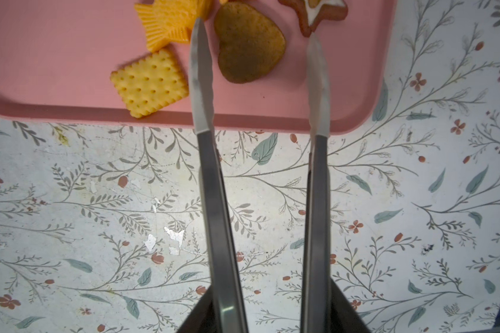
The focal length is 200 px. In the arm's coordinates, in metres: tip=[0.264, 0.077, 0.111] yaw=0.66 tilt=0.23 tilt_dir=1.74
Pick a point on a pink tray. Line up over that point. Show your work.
Pink tray: pixel (46, 46)
Going straight down, the gripper lands at: (266, 201)
Gap right in the picture ~ -0.155 m
Gap up in the picture ~ 0.118 m
Picture right, in the arm's axes = (cos(yaw), sin(yaw)) = (cos(0.66), sin(0.66)) = (0.790, 0.613)
Picture up, in the arm's axes = (-sin(yaw), cos(yaw)) = (-0.613, 0.790)
Move = gap right * picture right + gap up * picture up = -0.155 * (0.790, 0.613) + 0.118 * (-0.613, 0.790) = (-0.195, -0.002) m
Target = tip + move = (0.264, 0.077) + (-0.195, -0.002) = (0.069, 0.075) m
Distance to move = sqrt((-0.195)**2 + (-0.002)**2) = 0.195 m
Already lined up (within 0.02 m)? 0.195 >= 0.02, so no
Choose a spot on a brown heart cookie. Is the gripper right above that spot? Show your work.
Brown heart cookie: pixel (249, 46)
Going straight down, the gripper lands at: (266, 201)
Gap right in the picture ~ -0.013 m
Gap up in the picture ~ 0.119 m
Picture right, in the arm's axes = (cos(yaw), sin(yaw)) = (cos(0.66), sin(0.66)) = (0.790, 0.613)
Picture up, in the arm's axes = (-sin(yaw), cos(yaw)) = (-0.613, 0.790)
Move = gap right * picture right + gap up * picture up = -0.013 * (0.790, 0.613) + 0.119 * (-0.613, 0.790) = (-0.083, 0.086) m
Target = tip + move = (0.264, 0.077) + (-0.083, 0.086) = (0.181, 0.163) m
Distance to move = sqrt((-0.083)**2 + 0.086**2) = 0.120 m
Lined up (within 0.02 m)? 0.120 >= 0.02, so no
